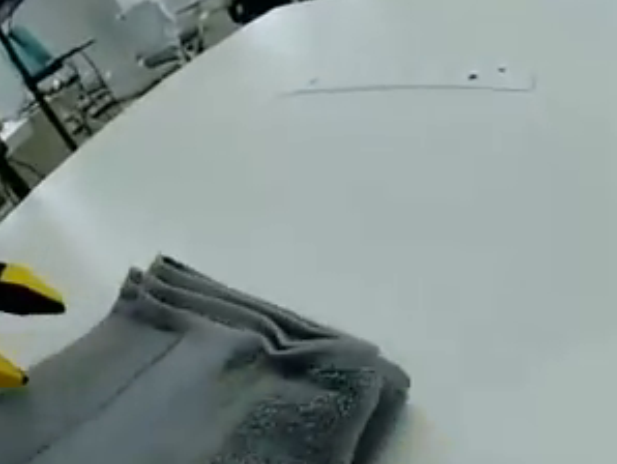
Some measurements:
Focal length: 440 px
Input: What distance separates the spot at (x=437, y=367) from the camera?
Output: Its depth is about 190 mm.
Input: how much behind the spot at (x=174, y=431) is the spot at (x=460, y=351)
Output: It's 34 mm farther away.
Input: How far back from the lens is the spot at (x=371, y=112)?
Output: 406 mm or so.
